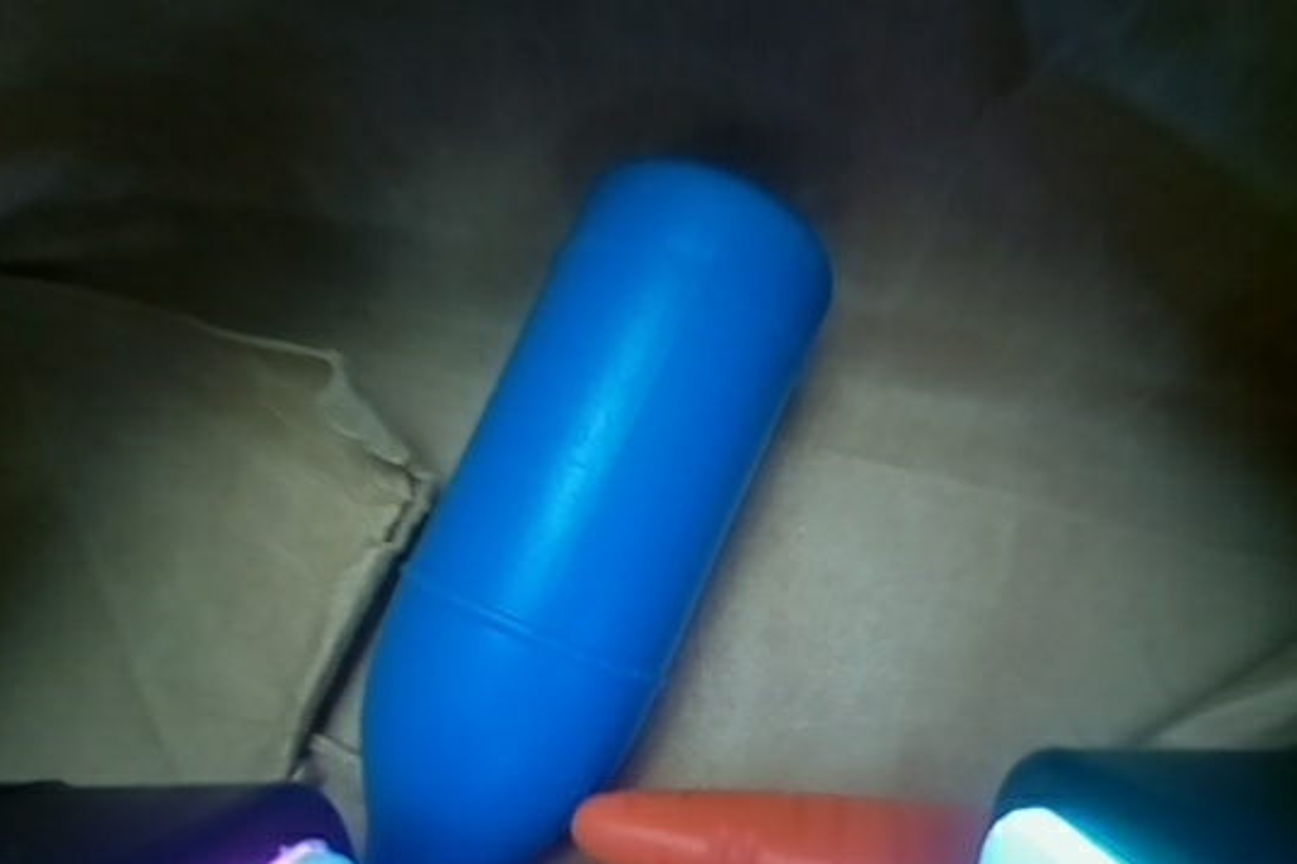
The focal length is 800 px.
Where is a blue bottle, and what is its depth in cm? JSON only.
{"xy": [557, 572], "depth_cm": 8.3}
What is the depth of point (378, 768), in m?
0.086
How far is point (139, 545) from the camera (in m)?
0.115
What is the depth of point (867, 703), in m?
0.109
